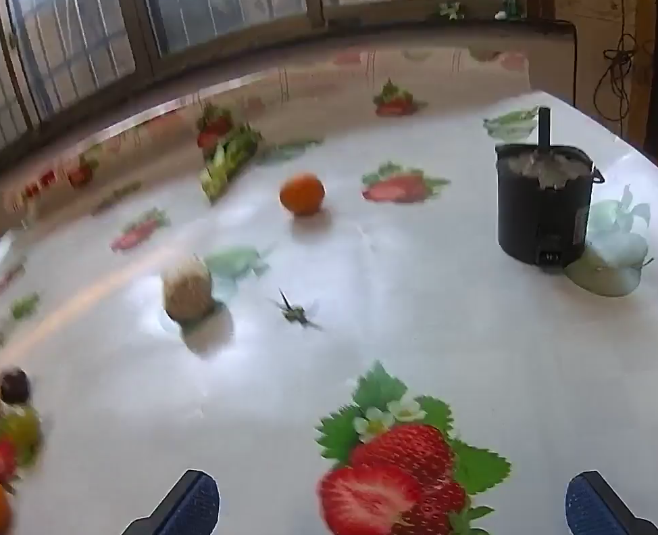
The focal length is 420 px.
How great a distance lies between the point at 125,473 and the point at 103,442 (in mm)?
32

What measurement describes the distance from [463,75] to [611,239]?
0.425 metres

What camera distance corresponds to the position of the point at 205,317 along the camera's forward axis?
25.8 centimetres

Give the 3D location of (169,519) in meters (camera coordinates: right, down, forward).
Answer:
(-0.038, 0.054, 0.076)

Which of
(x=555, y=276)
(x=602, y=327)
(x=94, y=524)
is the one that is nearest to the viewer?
(x=94, y=524)

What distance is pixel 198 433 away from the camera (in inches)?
7.27

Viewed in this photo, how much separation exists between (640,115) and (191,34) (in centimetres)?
156.0

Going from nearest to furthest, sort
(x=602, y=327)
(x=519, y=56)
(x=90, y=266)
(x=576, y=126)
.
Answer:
1. (x=602, y=327)
2. (x=576, y=126)
3. (x=90, y=266)
4. (x=519, y=56)

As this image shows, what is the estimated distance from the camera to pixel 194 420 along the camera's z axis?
0.192 meters

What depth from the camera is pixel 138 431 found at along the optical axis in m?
0.194

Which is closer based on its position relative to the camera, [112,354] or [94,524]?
[94,524]

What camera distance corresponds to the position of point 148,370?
0.232m

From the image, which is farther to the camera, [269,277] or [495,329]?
[269,277]

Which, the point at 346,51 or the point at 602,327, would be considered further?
the point at 346,51

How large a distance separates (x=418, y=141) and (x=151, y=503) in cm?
41.4

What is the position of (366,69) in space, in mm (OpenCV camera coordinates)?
(43, -291, 557)

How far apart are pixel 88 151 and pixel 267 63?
81.9 cm

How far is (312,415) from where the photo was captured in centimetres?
17.9

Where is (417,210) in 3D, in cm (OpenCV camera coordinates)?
(6.5, -4.5, 30.9)

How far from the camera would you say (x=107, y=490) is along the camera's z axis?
0.167 meters

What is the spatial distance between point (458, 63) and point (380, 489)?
585mm

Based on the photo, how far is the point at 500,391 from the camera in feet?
0.540

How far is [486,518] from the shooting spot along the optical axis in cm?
12.1
